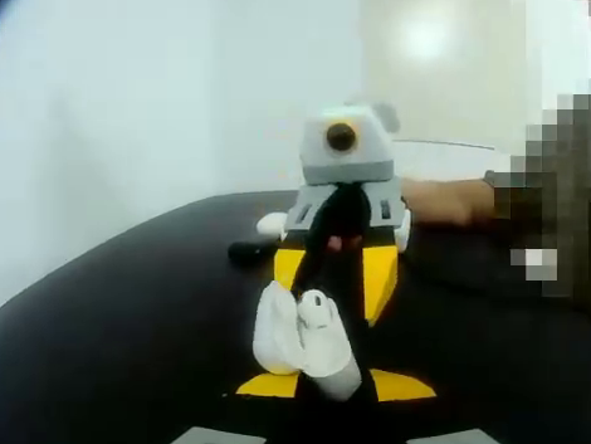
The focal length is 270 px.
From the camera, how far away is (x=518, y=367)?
0.087 m

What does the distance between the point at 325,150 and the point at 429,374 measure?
0.562 ft

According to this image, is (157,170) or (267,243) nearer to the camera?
(267,243)

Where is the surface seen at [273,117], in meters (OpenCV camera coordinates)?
(-0.076, -0.324, 0.785)

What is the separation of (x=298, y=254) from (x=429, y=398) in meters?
0.113

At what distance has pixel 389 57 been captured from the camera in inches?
25.11

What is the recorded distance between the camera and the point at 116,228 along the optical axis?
494 mm

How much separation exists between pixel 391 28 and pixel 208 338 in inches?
33.88

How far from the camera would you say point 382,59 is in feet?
2.119

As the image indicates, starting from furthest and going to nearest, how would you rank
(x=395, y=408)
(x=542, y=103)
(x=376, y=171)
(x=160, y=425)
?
(x=542, y=103)
(x=376, y=171)
(x=160, y=425)
(x=395, y=408)

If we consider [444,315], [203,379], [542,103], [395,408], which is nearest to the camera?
[395,408]

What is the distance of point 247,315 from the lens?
17.9cm

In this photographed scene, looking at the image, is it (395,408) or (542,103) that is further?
(542,103)

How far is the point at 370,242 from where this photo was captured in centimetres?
15.3

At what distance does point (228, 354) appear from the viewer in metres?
0.139

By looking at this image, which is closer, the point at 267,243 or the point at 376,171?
the point at 376,171

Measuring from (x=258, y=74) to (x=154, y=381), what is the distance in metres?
0.847

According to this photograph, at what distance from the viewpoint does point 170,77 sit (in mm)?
604

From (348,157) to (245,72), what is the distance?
0.740 metres

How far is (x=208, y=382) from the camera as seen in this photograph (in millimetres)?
116

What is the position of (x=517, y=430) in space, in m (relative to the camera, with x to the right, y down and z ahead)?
(0.089, 0.086, 0.054)

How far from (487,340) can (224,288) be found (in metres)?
0.205

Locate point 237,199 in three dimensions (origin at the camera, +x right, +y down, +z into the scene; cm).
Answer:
(-16.4, -6.4, 73.3)
